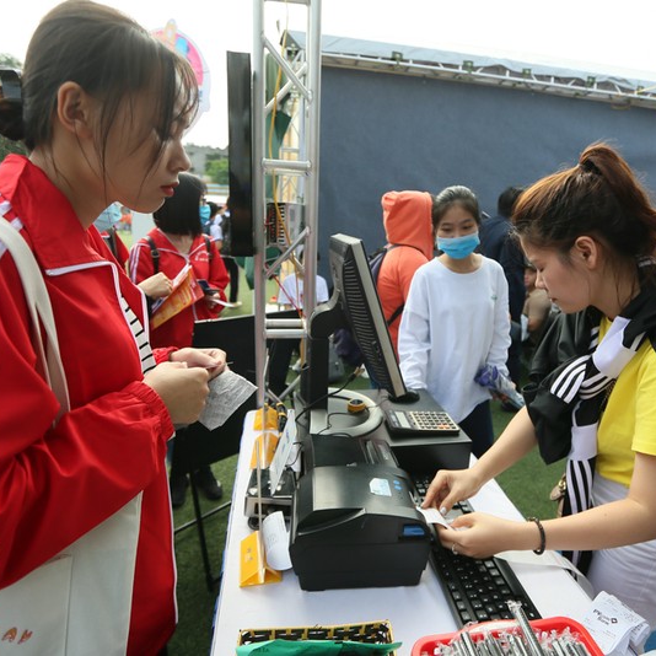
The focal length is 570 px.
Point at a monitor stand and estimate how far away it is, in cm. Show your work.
Position in the image: (344, 417)
Endpoints: (311, 419), (381, 412)
Apparent span = sqrt((381 - 311)^2 + (419 - 412)^2) = 70 px
True span ≈ 14.9 cm
Distance = focal length * true span / apparent span = 570 * 14.9 / 70 = 121.3 cm
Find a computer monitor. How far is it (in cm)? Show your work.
Position in the image: (356, 320)
Endpoints: (326, 407), (347, 235)
Apparent span = sqrt((347 - 326)^2 + (407 - 235)^2) = 173 px
True span ≈ 32.7 cm
Distance = focal length * true span / apparent span = 570 * 32.7 / 173 = 107.7 cm
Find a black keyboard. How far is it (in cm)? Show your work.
Position in the image: (476, 580)
Endpoints: (414, 479), (509, 618)
Apparent span = sqrt((509 - 414)^2 + (618 - 479)^2) = 168 px
True span ≈ 25.7 cm
Distance = focal length * true span / apparent span = 570 * 25.7 / 168 = 87.2 cm
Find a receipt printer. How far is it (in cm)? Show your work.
Position in the image: (356, 528)
Endpoints: (292, 515), (429, 543)
Apparent span = sqrt((429 - 292)^2 + (543 - 515)^2) = 140 px
True span ≈ 20.6 cm
Distance = focal length * true span / apparent span = 570 * 20.6 / 140 = 83.9 cm
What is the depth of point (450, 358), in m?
1.775
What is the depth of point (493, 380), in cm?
177.6
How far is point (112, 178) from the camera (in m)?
0.700
